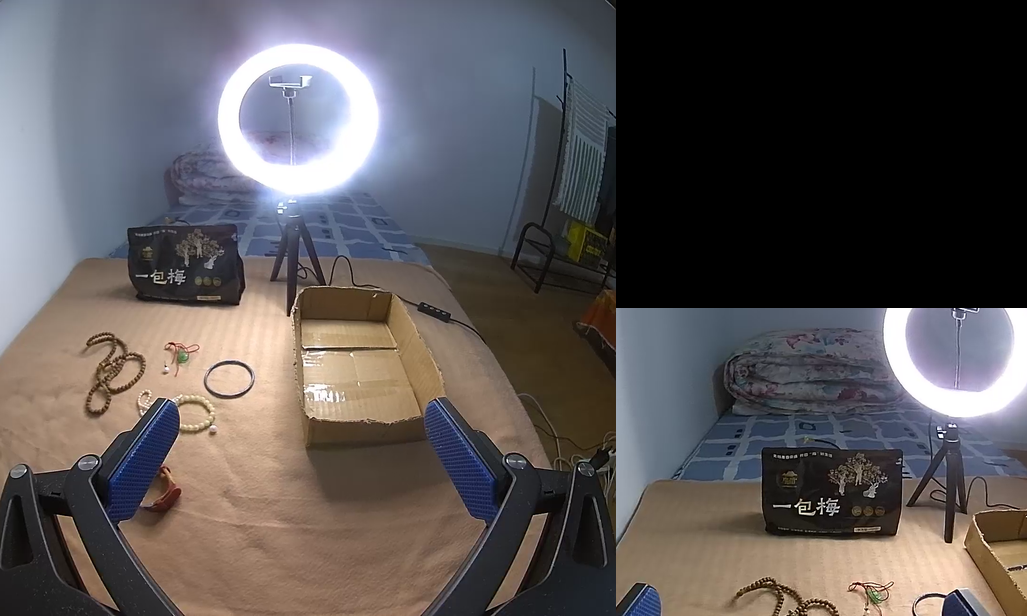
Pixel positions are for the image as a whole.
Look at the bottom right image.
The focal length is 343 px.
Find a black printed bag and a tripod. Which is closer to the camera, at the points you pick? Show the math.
Black printed bag: pixel (832, 499), depth ≈ 57.3 cm
Tripod: pixel (957, 342), depth ≈ 47.0 cm
Comparison: 47.0 < 57.3
Closer: tripod
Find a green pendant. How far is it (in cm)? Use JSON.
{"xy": [871, 594], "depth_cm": 46.0}
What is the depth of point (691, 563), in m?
0.519
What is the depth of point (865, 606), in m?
0.442
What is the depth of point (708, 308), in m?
1.082
